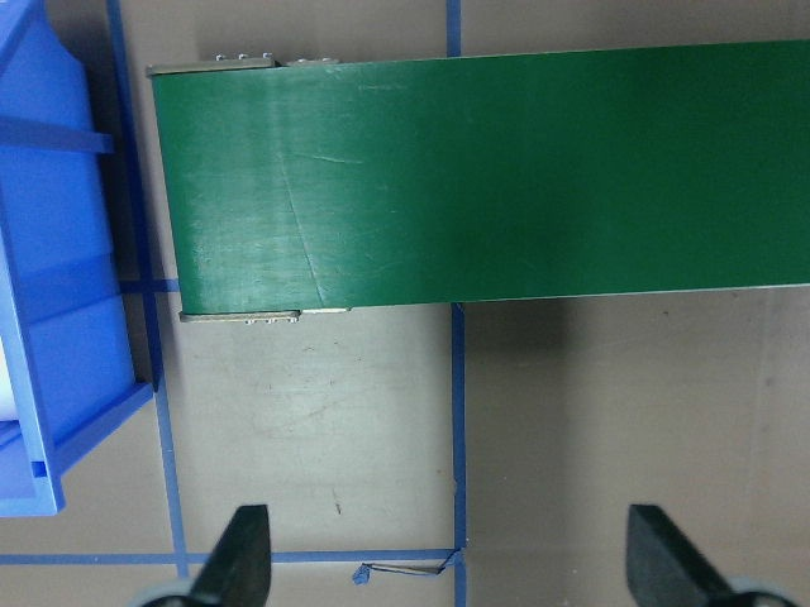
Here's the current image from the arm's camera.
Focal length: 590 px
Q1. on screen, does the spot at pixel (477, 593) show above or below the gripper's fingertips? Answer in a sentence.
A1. The spot at pixel (477, 593) appears below the gripper's fingertips in the camera image.

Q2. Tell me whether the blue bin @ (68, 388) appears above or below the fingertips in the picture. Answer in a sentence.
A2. In the picture, the blue bin @ (68, 388) is above the fingertips.

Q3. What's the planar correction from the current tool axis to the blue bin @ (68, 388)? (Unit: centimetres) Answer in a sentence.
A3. It's 23.2 cm to the left and 2.0 cm down in the gripper's frame.

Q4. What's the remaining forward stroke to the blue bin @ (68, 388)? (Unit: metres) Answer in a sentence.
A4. To be level with the blue bin @ (68, 388), the gripper must still advance 0.213 m.

